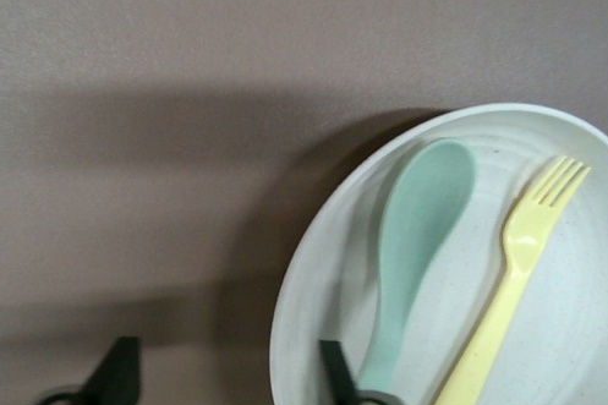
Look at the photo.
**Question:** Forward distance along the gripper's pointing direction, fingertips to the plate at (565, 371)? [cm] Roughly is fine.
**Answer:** 9 centimetres.

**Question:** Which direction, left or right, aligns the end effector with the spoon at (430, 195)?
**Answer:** Right.

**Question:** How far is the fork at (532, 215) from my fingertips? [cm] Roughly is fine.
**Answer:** 17 centimetres.

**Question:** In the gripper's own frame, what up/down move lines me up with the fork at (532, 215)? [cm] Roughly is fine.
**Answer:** Up: 5 centimetres.

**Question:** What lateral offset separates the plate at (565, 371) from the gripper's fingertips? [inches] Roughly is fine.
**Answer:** Right: 7 inches.

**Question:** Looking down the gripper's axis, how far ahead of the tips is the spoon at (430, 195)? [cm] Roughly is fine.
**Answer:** 4 centimetres.

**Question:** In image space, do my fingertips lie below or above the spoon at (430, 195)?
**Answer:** Below.

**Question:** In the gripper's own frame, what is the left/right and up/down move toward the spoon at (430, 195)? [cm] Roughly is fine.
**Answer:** Right: 8 centimetres and up: 6 centimetres.

